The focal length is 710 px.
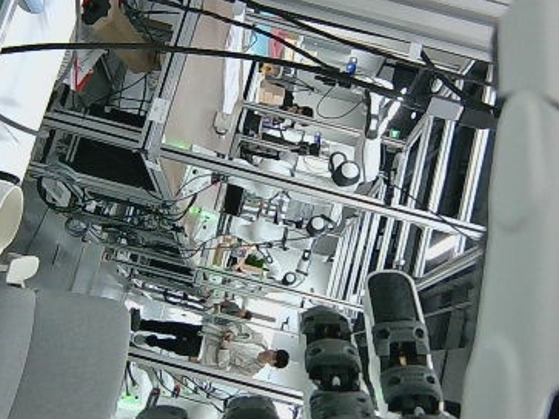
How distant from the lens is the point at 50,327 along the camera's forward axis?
1.79 m

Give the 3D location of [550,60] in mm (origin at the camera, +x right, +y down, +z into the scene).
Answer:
(31, -17, 82)

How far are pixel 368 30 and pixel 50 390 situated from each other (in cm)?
153.7

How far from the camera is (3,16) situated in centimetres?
33.1

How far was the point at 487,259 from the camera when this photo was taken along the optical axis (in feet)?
0.29

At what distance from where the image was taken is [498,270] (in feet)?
0.27

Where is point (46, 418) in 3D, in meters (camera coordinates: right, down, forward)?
(-0.592, 0.531, 1.794)

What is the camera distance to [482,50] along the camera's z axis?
1.672 feet

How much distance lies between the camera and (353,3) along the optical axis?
50.0 cm

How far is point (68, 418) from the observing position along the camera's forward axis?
181.2 centimetres

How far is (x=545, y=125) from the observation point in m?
0.08

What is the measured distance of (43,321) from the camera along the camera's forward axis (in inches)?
70.46

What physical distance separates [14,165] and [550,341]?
110.9 cm

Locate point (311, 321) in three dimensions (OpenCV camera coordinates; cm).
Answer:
(1.1, 3.7, 23.8)
